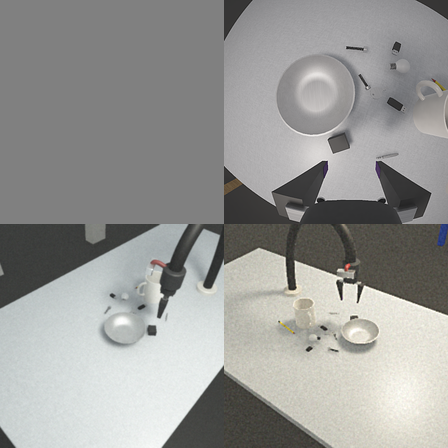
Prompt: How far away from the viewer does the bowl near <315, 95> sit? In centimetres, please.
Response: 24.9

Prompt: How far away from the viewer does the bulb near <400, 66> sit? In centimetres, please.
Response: 21.1

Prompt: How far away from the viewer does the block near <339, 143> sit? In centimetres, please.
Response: 22.1

